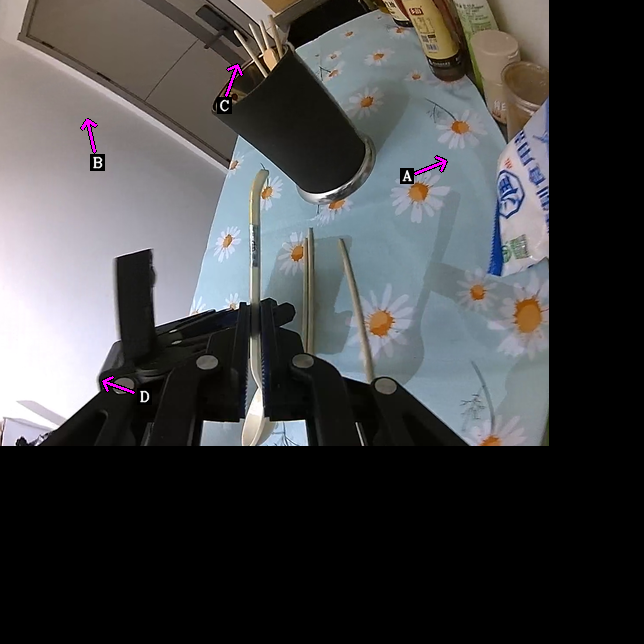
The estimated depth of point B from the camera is 122.8 cm.
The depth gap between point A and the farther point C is 96.5 cm.
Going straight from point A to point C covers 127.0 cm.
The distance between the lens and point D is 13.7 cm.
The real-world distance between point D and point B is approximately 164.3 cm.
